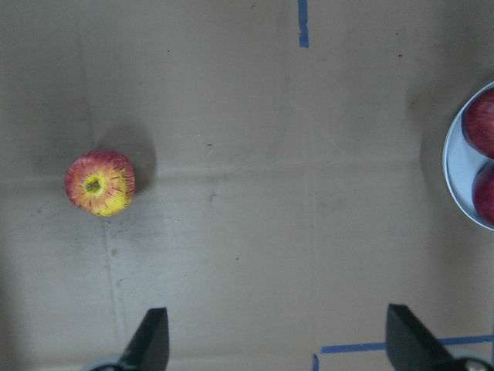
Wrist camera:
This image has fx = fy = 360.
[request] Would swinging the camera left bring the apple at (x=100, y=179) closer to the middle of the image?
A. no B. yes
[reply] B. yes
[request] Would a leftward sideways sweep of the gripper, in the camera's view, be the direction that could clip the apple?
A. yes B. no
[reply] A. yes
